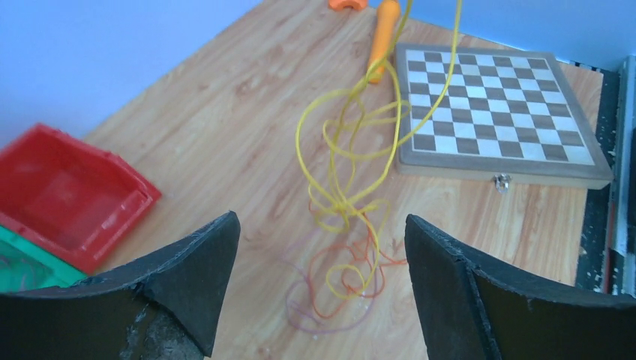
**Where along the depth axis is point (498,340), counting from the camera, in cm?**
~7.2 cm

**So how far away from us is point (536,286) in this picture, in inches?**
~2.9 in

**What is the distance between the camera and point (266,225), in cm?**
~42.2 cm

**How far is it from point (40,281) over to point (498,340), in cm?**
~48.0 cm

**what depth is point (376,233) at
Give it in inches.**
~16.4 in

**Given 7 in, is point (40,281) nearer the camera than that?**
no

